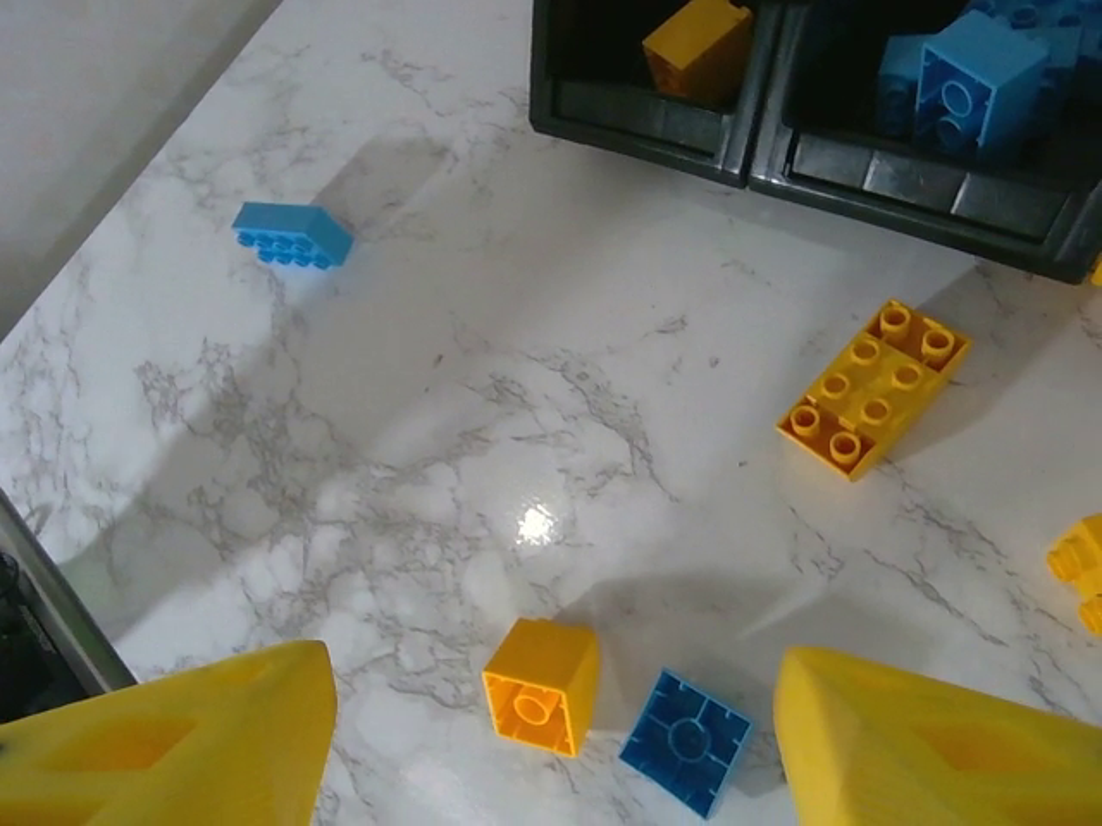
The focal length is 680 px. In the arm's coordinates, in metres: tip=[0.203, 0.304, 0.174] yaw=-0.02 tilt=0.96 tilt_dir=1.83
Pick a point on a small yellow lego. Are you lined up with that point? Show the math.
Small yellow lego: at (1077, 554)
Going straight down, the gripper lands at: (724, 728)
Gap right in the picture ≈ 0.104 m
Gap up in the picture ≈ 0.042 m
Picture right, in the arm's axes = (cos(yaw), sin(yaw)) = (cos(-0.02), sin(-0.02)) = (1.000, -0.020)
Picture up, in the arm's axes = (-sin(yaw), cos(yaw)) = (0.020, 1.000)
Move = gap right × picture right + gap up × picture up = 0.104 × (1.000, -0.020) + 0.042 × (0.020, 1.000) = (0.105, 0.040) m
Target = tip + move = (0.203, 0.304) + (0.105, 0.040) = (0.308, 0.344) m
Distance to move = √(0.105² + 0.040²) = 0.112 m
Lined up (within 0.02 m)? 0.112 ≥ 0.02, so no
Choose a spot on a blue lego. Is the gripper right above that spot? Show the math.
Blue lego: at (686, 740)
Going straight down, the gripper lands at: (724, 728)
Gap right in the picture ≈ -0.013 m
Gap up in the picture ≈ -0.003 m
Picture right, in the arm's axes = (cos(yaw), sin(yaw)) = (cos(-0.02), sin(-0.02)) = (1.000, -0.020)
Picture up, in the arm's axes = (-sin(yaw), cos(yaw)) = (0.020, 1.000)
Move = gap right × picture right + gap up × picture up = -0.013 × (1.000, -0.020) + (-0.003) × (0.020, 1.000) = (-0.013, -0.003) m
Target = tip + move = (0.203, 0.304) + (-0.013, -0.003) = (0.190, 0.301) m
Distance to move = √((-0.013)² + (-0.003)²) = 0.013 m
Lined up (within 0.02 m)? 0.013 < 0.02, so yes
